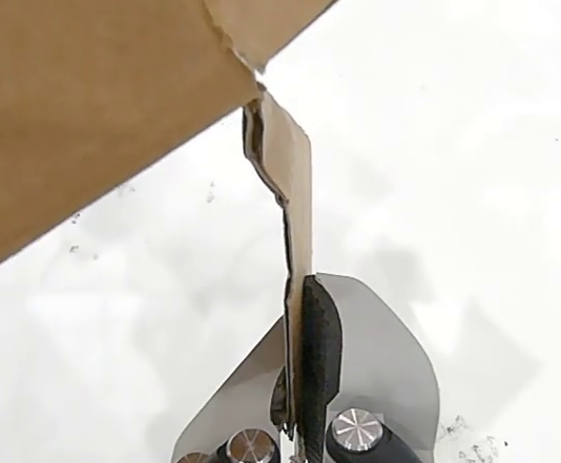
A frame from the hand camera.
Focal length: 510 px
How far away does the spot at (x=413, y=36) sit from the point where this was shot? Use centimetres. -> roughly 30.3 cm
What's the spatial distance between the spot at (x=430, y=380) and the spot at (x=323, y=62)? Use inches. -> roughly 10.4 in
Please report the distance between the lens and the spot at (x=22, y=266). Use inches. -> roughly 12.8 in
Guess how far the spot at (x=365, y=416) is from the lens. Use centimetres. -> roughly 7.7 cm
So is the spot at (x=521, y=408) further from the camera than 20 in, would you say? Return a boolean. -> false
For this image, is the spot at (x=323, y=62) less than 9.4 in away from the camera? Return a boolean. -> false
